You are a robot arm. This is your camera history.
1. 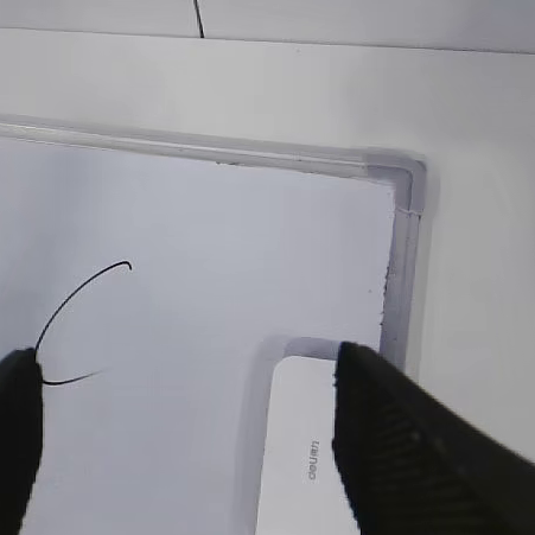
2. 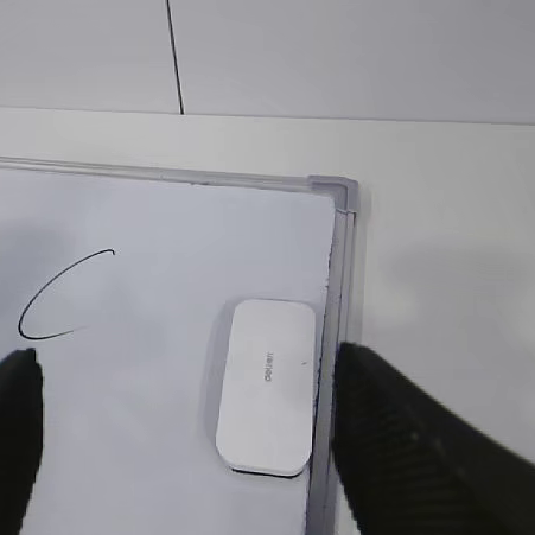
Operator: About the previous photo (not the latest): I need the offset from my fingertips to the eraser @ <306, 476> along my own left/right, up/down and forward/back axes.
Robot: In gripper coordinates, the offset from the fingertips to the eraser @ <306, 476> is 0.084 meters right, 0.216 meters down and 0.193 meters forward.
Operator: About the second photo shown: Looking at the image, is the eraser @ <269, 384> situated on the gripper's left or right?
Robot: To grasp the eraser @ <269, 384>, the jaws have to slide right.
